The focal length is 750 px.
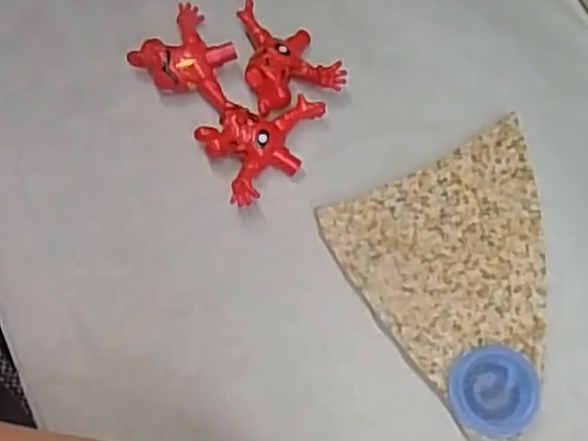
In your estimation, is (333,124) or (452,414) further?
(333,124)

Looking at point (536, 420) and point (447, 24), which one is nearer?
point (536, 420)

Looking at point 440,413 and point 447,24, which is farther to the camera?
point 447,24

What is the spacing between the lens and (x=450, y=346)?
0.25 metres

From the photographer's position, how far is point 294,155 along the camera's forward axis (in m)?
0.28

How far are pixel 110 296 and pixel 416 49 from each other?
151mm

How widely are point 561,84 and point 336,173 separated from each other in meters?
0.10

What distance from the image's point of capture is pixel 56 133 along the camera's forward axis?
0.28 metres

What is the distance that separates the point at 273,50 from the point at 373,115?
45 mm

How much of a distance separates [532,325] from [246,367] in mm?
100

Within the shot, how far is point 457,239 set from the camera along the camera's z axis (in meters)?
0.27

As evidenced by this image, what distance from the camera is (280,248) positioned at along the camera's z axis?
26.6 cm

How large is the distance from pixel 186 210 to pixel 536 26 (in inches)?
6.29

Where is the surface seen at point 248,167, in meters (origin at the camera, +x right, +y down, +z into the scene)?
(-0.016, -0.019, 0.267)

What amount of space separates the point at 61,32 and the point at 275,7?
0.08 meters

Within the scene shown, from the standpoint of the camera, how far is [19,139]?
0.901 feet

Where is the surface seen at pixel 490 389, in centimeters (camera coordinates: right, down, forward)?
(6.6, 5.7, 24.7)

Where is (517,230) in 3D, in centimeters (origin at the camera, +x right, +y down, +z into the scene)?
(8.1, 0.4, 26.7)

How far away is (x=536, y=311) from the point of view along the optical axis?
258 millimetres

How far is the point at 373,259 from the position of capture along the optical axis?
0.858 feet

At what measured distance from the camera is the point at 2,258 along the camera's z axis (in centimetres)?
25.9
